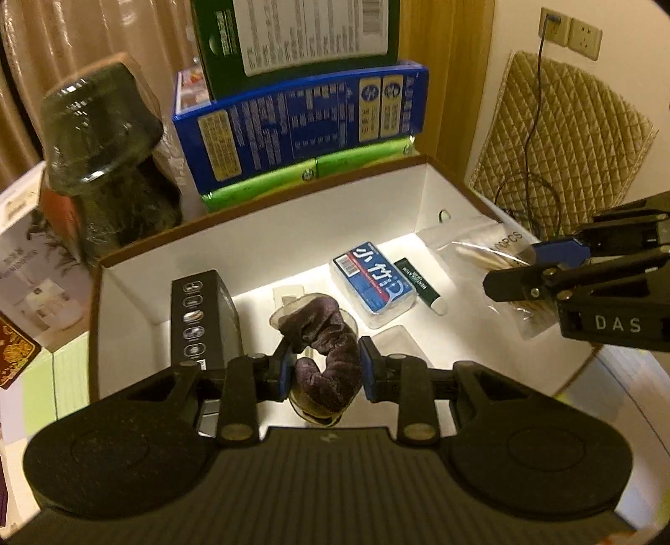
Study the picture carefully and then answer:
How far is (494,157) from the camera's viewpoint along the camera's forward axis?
0.760 metres

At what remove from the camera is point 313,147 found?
1.046 feet

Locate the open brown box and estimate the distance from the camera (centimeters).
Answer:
(260, 226), 27.8 centimeters

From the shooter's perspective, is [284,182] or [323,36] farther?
[284,182]

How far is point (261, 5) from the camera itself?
0.620 feet

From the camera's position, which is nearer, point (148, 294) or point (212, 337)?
point (212, 337)

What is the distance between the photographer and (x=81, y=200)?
0.222m

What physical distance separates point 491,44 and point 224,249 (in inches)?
34.96

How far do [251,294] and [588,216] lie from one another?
0.784 m

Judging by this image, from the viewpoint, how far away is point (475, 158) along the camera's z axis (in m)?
0.879

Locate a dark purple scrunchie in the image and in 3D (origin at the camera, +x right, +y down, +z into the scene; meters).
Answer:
[331, 360], at (0.001, 0.040, 0.131)

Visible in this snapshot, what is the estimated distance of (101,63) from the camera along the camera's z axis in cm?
17.9

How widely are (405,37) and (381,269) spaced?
507 millimetres

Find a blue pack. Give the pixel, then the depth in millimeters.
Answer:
[374, 282], 306 millimeters

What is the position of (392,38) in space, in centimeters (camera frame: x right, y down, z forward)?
(6.5, -24.0, 25.8)

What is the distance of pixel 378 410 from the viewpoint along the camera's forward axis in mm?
257

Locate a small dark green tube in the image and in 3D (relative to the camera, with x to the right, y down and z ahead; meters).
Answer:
(420,287), at (0.097, 0.020, 0.324)

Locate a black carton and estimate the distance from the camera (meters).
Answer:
(205, 319), 0.230 meters

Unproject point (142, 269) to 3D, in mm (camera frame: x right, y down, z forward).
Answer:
(-173, 1, 252)

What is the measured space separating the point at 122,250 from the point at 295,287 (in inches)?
6.83

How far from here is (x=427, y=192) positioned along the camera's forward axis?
1.060ft

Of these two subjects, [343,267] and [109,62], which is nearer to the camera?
[109,62]
